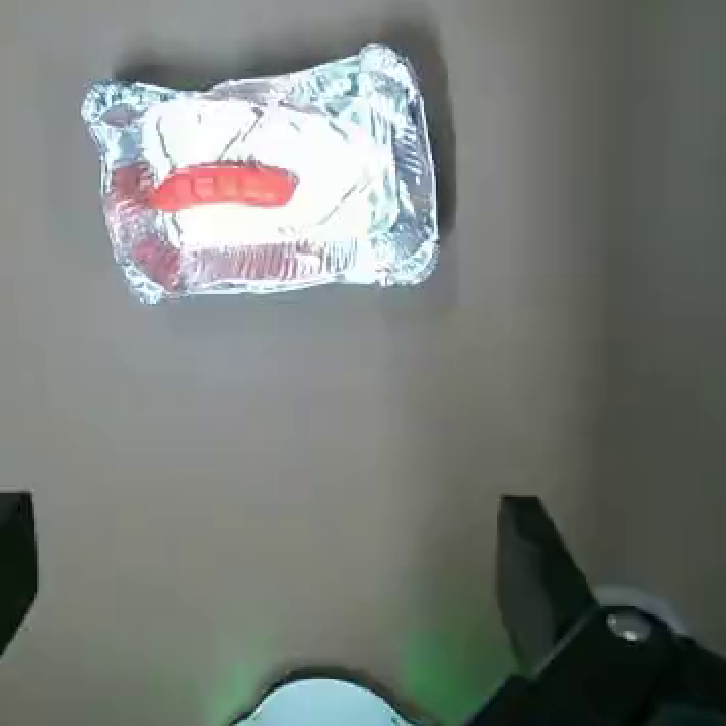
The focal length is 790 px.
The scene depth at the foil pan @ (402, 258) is 20.8 inches.
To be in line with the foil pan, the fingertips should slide 2.4 inches right.
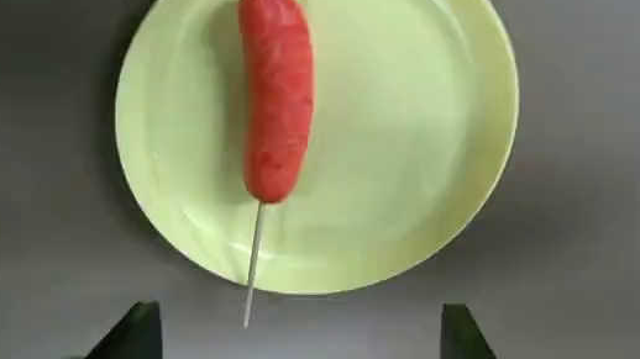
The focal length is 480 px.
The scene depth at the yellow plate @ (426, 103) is 9.3 inches.
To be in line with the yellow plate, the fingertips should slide 2.1 inches right.
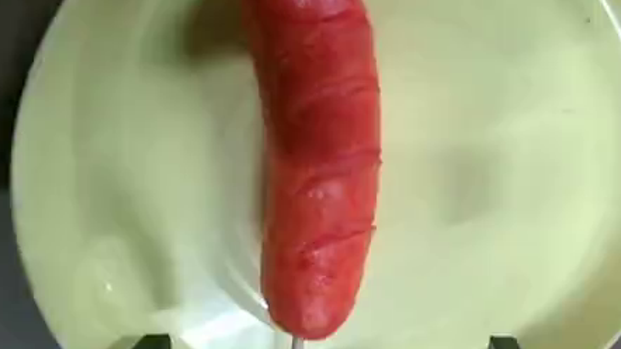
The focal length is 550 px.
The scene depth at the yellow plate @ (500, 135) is 6.3 inches.
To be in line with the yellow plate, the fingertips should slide 1.9 inches right.
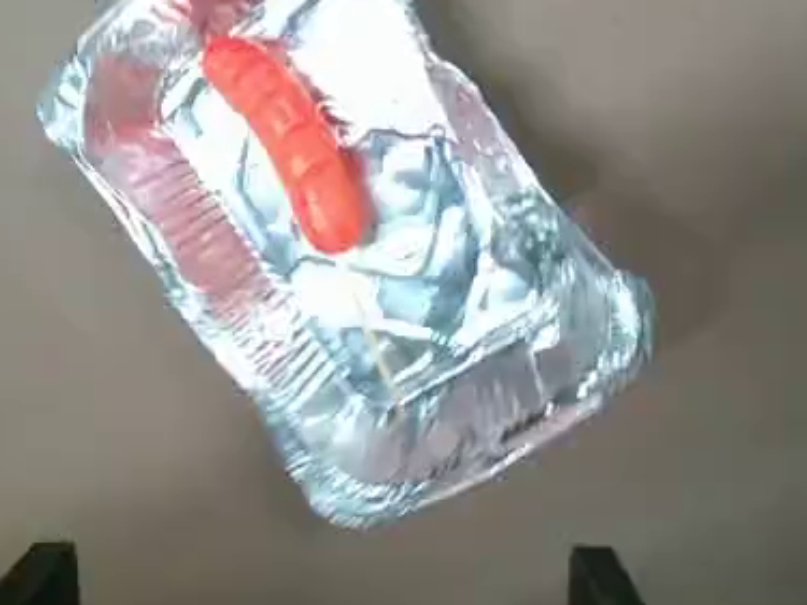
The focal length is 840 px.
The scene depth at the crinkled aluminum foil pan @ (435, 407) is 13.8 inches.
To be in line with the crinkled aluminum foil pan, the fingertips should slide 1.2 inches right.
